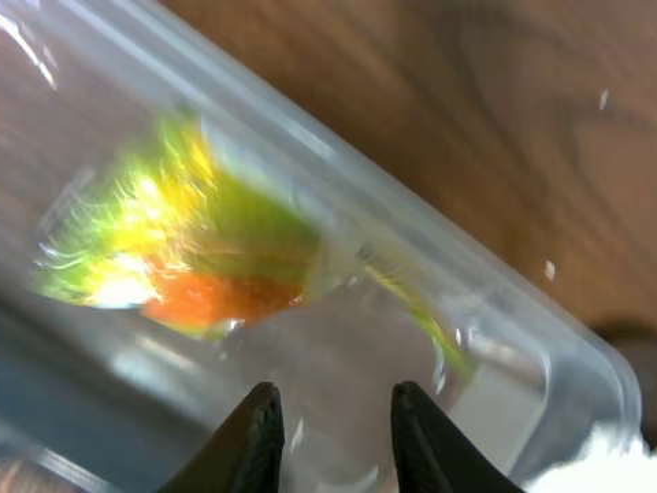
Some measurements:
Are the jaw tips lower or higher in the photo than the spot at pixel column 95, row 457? higher
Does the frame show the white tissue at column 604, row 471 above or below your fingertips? below
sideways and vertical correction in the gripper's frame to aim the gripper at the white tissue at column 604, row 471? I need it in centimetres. right by 14.0 and down by 13.2
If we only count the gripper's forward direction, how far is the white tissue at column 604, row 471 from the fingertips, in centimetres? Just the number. 8.3
